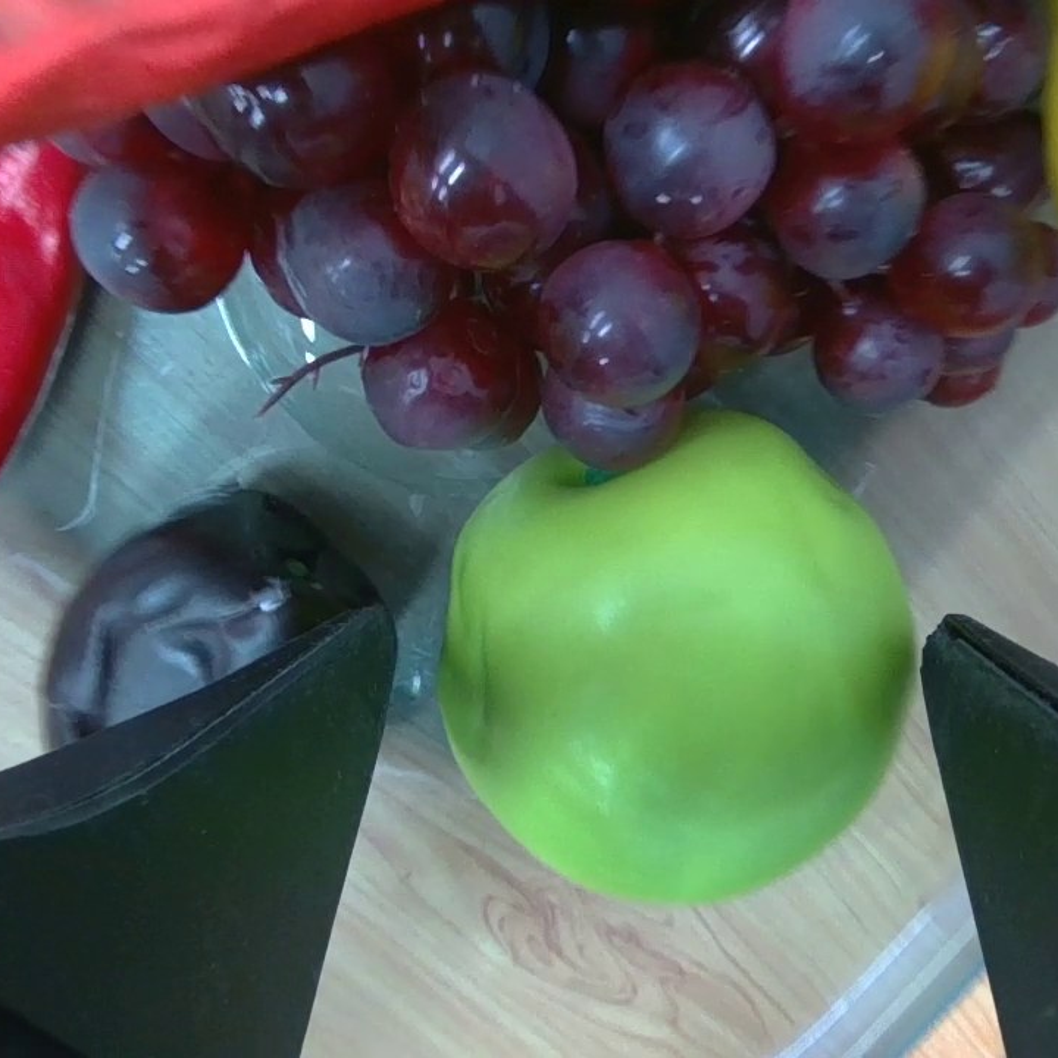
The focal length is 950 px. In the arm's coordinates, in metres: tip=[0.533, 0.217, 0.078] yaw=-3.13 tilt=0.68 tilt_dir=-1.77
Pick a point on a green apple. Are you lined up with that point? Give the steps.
Green apple: pixel (675, 678)
Where the gripper would land, going straight down: (649, 634)
Gap right in the image: about 0.000 m
Gap up in the image: about 0.001 m
Image right, in the arm's axes = (cos(yaw), sin(yaw)) = (cos(-3.13), sin(-3.13)) = (-1.000, -0.012)
Image up, in the arm's axes = (-sin(yaw), cos(yaw)) = (0.012, -1.000)
Move = gap right * image right + gap up * image up = 0.000 * (-1.000, -0.012) + 0.001 * (0.012, -1.000) = (0.000, -0.001) m
Goal = tip + move = (0.533, 0.217) + (0.000, -0.001) = (0.533, 0.216) m
Length of the move = sqrt(0.000^2 + (-0.001)^2) = 0.001 m
Lined up (within 0.02 m)? 0.001 < 0.02, so yes
